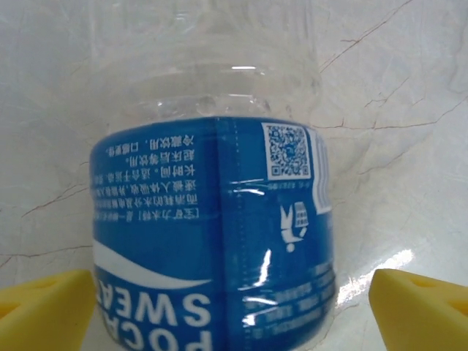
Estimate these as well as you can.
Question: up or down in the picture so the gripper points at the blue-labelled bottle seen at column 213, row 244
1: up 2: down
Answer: 1: up

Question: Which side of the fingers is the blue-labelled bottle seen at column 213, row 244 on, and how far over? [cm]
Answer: Left by 0.4cm

